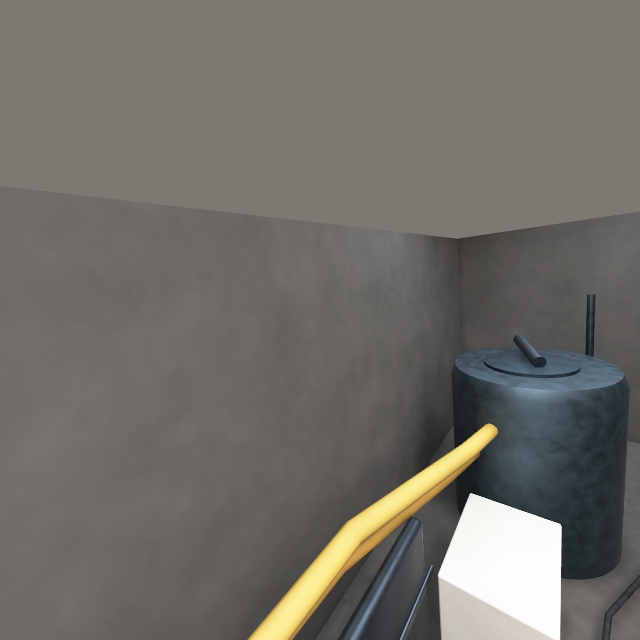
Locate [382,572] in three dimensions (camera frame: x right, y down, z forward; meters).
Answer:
(0.178, 0.718, 0.851)

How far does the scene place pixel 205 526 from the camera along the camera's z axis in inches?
31.55

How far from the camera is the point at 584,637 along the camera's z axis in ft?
3.590

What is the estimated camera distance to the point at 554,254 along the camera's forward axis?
223.3 cm

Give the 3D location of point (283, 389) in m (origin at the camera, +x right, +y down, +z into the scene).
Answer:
(-0.124, 0.236, 1.018)

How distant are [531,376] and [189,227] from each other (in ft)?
4.913

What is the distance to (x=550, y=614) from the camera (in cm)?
85.5

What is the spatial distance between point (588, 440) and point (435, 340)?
3.604 ft

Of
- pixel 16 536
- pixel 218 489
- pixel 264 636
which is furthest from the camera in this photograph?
pixel 218 489

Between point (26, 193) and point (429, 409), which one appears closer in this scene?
point (26, 193)

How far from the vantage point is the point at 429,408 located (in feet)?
7.018

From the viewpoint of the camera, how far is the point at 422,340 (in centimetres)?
201.5

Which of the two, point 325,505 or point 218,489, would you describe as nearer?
point 218,489

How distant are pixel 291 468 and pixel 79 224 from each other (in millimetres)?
927

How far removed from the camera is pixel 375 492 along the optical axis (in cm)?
153.3

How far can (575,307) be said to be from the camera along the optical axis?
87.07 inches

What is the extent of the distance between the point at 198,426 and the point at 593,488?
155.8cm

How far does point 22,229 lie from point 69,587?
680mm

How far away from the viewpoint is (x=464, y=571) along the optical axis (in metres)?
0.998

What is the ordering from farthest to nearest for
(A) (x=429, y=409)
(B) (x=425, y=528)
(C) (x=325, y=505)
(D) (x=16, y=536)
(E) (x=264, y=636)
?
(A) (x=429, y=409)
(B) (x=425, y=528)
(C) (x=325, y=505)
(E) (x=264, y=636)
(D) (x=16, y=536)

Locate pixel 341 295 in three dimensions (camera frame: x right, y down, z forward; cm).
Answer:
(9.2, -10.4, 127.6)

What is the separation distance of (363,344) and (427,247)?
103.9 centimetres

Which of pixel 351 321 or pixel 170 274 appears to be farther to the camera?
pixel 351 321
